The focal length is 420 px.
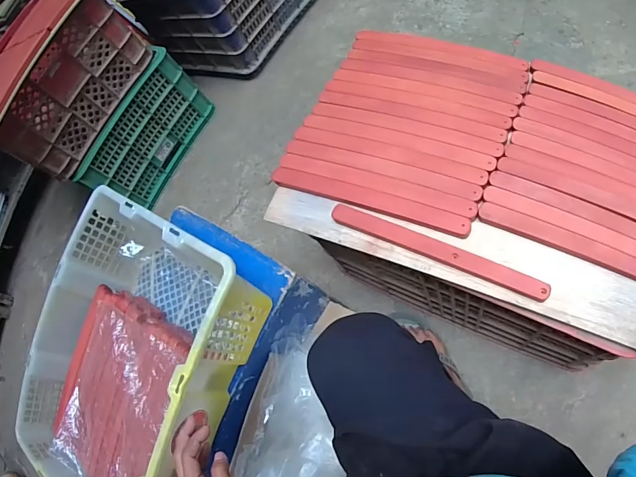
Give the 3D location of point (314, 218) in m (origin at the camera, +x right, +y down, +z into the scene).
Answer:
(-0.006, -0.028, 0.605)

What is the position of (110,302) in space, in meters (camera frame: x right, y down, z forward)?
(-0.352, 0.086, 0.624)

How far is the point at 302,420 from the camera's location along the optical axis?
0.681 m

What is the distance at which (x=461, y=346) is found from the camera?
777 millimetres

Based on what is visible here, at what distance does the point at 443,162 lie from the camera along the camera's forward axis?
0.551 metres

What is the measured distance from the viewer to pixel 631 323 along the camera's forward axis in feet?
1.333

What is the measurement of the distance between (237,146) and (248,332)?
0.687 metres

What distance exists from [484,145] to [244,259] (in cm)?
39.8

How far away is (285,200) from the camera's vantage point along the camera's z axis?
63.1cm

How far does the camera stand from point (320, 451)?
0.663m

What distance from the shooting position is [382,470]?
37.4 cm

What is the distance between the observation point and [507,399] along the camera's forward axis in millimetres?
709

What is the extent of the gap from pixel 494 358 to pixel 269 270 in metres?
0.480

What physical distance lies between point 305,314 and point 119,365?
0.327 m

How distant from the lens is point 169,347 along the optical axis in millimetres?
556

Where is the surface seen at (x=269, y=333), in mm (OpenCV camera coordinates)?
(-77, 141, 625)
